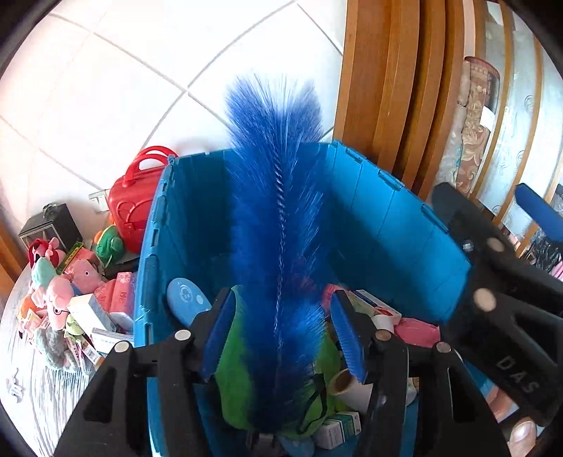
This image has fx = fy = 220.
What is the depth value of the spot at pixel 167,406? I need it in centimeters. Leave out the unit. 4.1
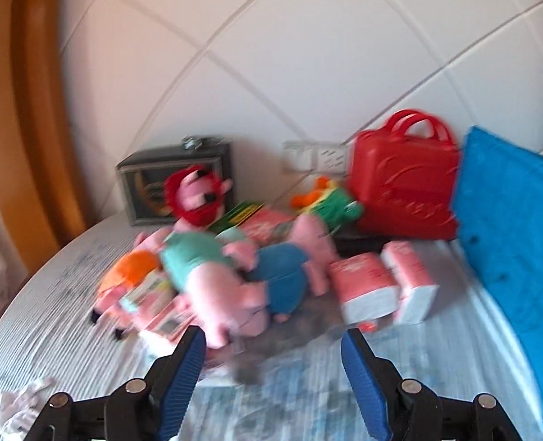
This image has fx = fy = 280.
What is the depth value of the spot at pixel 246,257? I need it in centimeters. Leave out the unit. 38.7
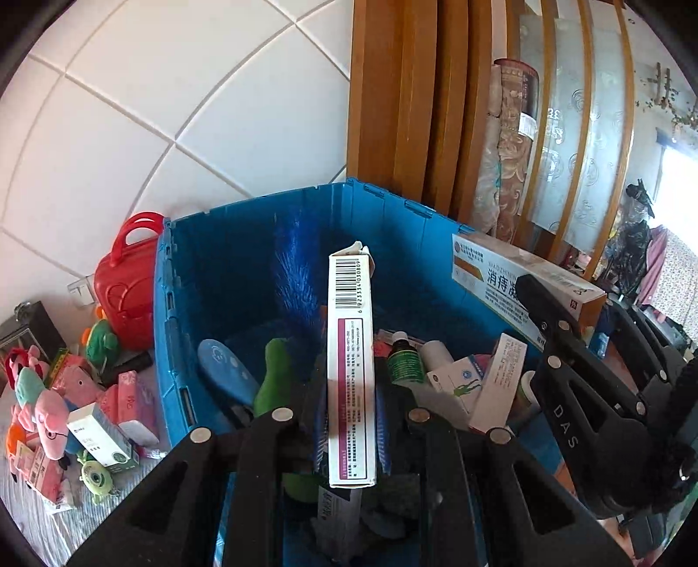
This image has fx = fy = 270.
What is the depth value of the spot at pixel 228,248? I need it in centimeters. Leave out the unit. 46.3
